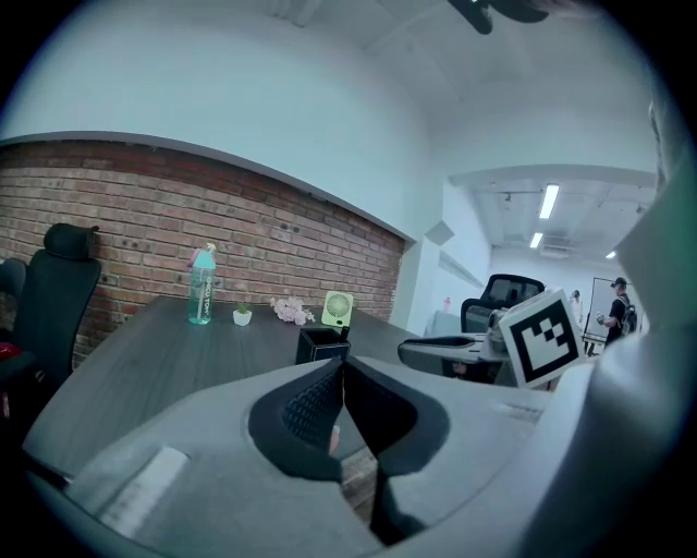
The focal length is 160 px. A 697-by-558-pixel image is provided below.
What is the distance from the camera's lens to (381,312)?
1.469 metres

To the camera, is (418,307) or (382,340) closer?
(382,340)

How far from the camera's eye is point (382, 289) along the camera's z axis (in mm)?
1434

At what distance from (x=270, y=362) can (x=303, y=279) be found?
0.631 metres

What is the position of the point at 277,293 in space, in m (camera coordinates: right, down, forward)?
(-0.398, 0.094, 0.884)

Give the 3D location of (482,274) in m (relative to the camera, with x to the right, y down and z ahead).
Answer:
(3.791, -0.085, 3.856)

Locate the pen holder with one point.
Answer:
(322, 342)

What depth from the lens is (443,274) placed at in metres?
2.135

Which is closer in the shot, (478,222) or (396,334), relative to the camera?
(396,334)

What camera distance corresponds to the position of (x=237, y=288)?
0.751 metres

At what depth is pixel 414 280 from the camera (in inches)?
56.10

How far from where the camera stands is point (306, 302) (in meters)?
1.003

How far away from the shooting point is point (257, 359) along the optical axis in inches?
14.88

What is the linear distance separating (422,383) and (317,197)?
105.5cm

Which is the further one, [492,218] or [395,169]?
[492,218]

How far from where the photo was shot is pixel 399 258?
5.009 ft

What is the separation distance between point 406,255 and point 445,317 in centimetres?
99.5

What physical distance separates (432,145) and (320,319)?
84.89 inches
